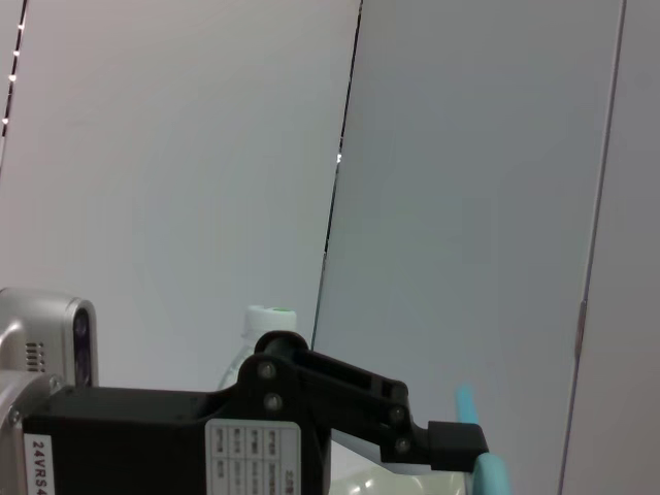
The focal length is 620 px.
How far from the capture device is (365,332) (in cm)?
76.9

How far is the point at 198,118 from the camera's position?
2.457 feet

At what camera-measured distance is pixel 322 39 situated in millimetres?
832

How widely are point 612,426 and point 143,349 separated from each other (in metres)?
0.502

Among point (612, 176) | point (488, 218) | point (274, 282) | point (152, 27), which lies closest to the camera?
point (612, 176)

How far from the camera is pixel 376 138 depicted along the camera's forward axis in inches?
31.48

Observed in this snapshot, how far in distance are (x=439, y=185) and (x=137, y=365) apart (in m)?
0.406

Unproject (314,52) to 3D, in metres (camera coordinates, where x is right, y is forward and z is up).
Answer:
(-0.030, 0.826, 0.260)

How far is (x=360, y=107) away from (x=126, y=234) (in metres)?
0.345

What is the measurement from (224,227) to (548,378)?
0.420 m

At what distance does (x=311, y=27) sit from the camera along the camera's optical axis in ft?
2.700

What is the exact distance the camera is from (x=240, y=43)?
2.529 feet

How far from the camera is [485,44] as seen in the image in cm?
66.5

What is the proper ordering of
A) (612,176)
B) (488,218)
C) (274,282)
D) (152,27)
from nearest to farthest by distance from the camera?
(612,176) < (488,218) < (152,27) < (274,282)

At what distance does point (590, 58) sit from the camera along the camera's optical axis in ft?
1.837

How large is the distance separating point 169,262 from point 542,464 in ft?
1.503

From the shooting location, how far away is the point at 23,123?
0.648 meters

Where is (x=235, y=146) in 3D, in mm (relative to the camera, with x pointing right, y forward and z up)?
(-126, 776, 127)

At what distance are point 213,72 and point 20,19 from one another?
0.210m

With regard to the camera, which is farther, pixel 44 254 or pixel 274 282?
pixel 274 282

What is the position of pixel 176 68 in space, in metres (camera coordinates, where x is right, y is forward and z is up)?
(-0.186, 0.731, 0.210)

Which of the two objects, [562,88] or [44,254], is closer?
[562,88]
